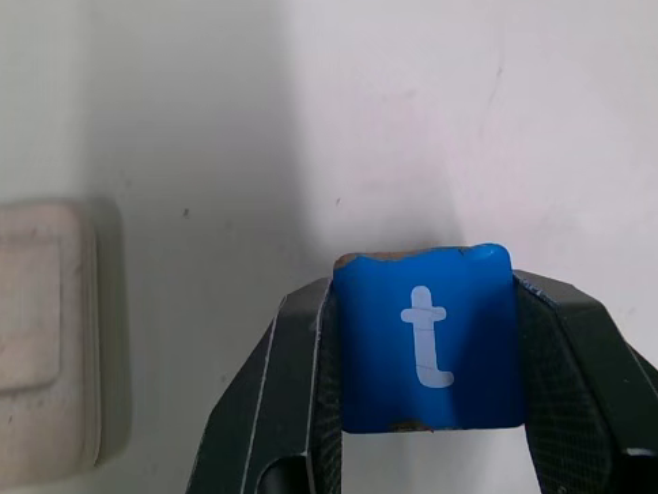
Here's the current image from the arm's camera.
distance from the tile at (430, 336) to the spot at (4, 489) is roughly 10 cm
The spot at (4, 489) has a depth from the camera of 12 cm.
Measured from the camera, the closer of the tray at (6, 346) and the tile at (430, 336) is the tile.
